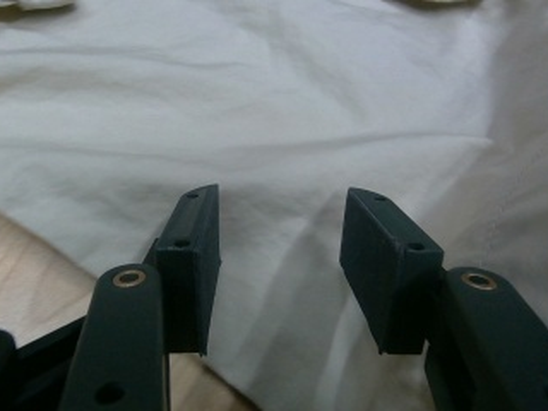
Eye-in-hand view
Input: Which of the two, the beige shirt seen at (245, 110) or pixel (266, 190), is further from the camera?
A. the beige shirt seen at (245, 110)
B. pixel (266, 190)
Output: A. the beige shirt seen at (245, 110)
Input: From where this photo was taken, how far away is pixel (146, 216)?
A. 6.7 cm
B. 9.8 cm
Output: B. 9.8 cm
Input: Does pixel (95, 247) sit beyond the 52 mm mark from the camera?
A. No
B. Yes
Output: B. Yes
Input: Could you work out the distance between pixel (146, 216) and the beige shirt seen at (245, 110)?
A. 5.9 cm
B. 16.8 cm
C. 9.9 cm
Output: A. 5.9 cm
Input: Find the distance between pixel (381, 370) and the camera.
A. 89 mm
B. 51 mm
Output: A. 89 mm
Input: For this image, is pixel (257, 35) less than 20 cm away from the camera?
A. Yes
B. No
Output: A. Yes
